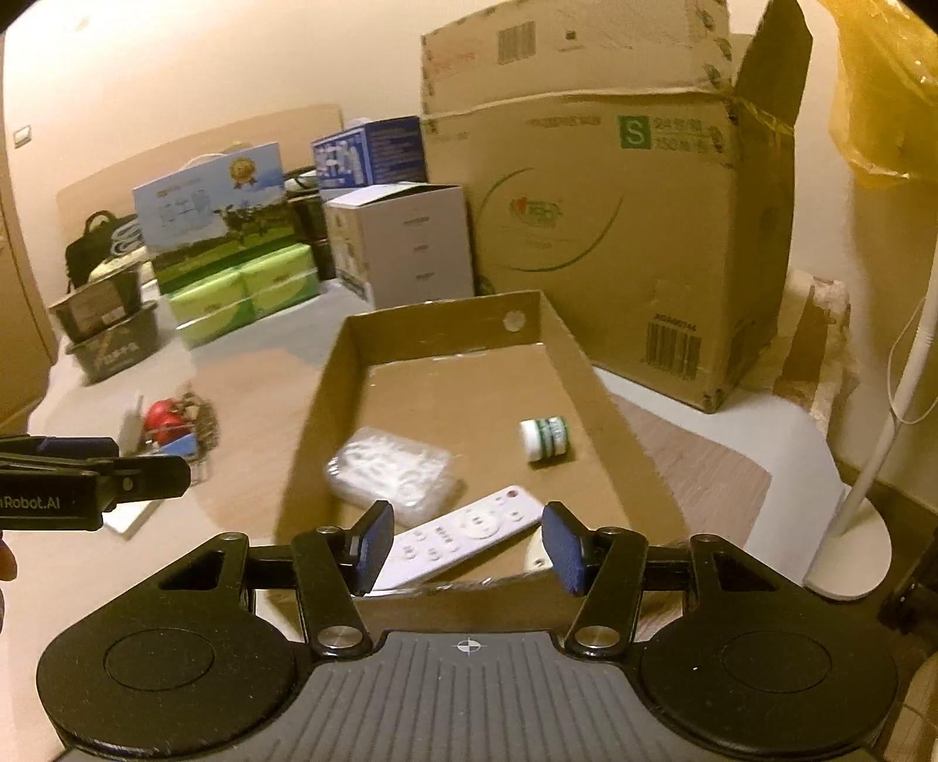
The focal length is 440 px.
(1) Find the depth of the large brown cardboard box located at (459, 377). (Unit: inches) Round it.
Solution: 17
